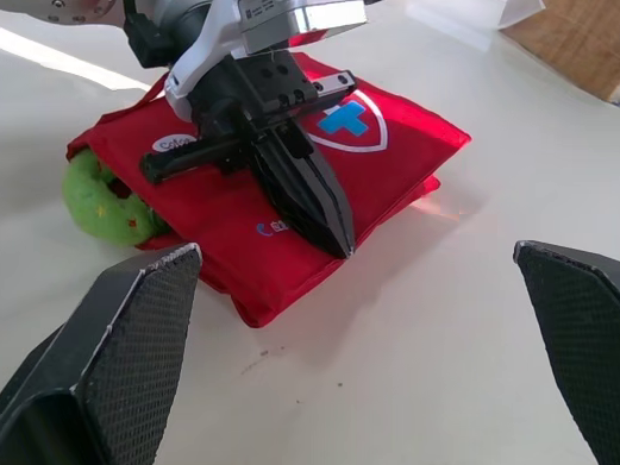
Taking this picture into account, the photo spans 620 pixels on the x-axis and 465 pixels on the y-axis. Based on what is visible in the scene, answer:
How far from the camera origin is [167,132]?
0.817ft

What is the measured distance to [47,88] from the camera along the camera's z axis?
343 mm

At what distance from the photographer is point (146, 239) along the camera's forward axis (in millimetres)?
246

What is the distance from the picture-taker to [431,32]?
48.4cm

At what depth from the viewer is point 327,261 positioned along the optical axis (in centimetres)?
21.8

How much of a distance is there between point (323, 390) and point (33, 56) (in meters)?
0.356

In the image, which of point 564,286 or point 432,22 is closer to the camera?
point 564,286

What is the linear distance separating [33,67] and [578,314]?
414 mm

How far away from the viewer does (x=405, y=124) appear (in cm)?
27.7

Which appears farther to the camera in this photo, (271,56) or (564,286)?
(271,56)

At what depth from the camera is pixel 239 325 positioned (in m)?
0.224

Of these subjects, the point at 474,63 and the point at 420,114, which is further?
the point at 474,63

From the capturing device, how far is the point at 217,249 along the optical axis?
0.207 meters

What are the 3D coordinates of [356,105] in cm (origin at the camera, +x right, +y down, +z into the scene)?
(2.8, -7.8, 28.1)

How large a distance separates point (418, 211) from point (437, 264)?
45mm

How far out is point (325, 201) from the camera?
0.219 metres

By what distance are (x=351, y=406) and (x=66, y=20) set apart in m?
0.246

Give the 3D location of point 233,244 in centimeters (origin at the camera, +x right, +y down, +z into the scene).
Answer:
(-3.5, 0.5, 21.1)

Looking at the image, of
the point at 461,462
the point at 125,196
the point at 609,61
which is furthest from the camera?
the point at 609,61

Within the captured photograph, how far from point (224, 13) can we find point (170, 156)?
6.6 centimetres

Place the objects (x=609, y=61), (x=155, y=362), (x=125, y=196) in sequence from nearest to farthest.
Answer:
(x=155, y=362) → (x=125, y=196) → (x=609, y=61)

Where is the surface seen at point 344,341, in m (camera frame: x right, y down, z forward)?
(0.017, 0.053, 0.221)

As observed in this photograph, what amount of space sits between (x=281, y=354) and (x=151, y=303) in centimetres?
14.6
